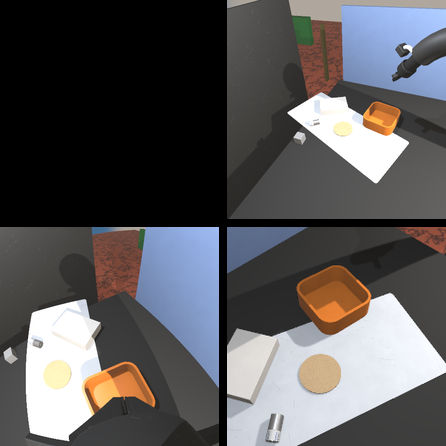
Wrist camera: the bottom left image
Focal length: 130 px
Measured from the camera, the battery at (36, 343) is 41.9 cm away.
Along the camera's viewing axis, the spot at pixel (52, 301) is 75.7 cm out.
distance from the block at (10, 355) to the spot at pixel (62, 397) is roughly 24.3 cm
